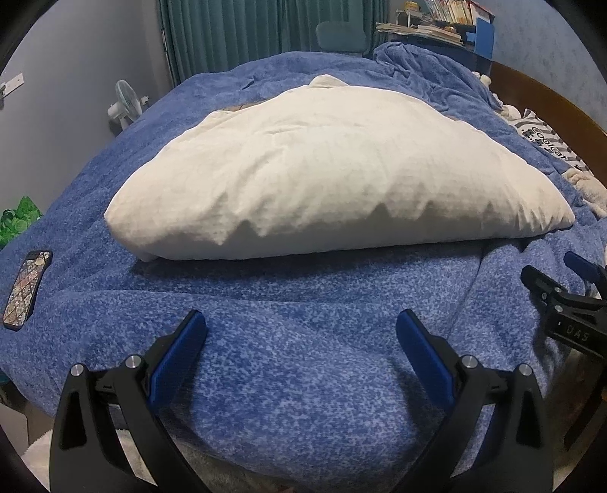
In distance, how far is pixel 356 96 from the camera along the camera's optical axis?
0.243 meters

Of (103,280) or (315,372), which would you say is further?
(103,280)

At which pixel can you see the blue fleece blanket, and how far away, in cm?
[303, 341], 12.3 cm

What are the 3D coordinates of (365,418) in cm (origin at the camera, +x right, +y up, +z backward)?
(2.8, -7.6, -8.0)

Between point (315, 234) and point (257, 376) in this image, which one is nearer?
point (257, 376)

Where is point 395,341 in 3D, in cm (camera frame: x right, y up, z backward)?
(5.9, -6.0, -13.2)

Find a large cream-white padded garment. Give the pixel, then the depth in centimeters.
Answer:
(334, 178), 14.4 centimeters

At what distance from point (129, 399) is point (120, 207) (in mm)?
158

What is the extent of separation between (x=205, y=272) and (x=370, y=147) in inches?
6.19

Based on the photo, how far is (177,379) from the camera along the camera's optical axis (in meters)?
0.070

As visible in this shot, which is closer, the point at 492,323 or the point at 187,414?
the point at 187,414

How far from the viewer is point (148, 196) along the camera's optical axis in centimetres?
14.7

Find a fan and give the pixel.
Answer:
[125,102]

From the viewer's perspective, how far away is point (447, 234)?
16.3 cm

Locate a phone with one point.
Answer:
[27, 288]

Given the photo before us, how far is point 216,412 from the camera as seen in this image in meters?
0.078

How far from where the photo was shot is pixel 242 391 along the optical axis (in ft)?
0.283

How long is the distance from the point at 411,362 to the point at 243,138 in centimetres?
21.0

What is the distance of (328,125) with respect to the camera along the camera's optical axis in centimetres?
19.3

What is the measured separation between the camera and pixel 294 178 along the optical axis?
0.145m

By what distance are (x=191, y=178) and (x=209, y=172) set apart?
0.046 feet
